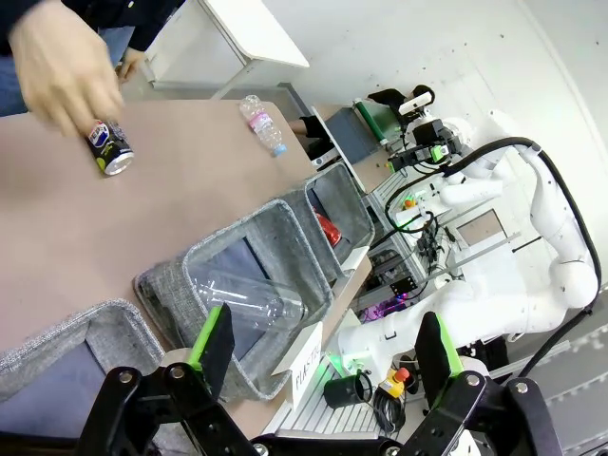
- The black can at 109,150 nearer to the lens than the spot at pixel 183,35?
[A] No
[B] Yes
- B
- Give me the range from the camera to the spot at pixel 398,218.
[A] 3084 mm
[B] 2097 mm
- B
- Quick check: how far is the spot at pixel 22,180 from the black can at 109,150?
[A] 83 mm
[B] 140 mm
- B
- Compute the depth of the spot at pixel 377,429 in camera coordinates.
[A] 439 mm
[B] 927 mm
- B
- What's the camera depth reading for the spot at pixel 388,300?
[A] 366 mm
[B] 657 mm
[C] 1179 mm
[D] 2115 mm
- D
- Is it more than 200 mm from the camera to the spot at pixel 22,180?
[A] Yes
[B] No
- A
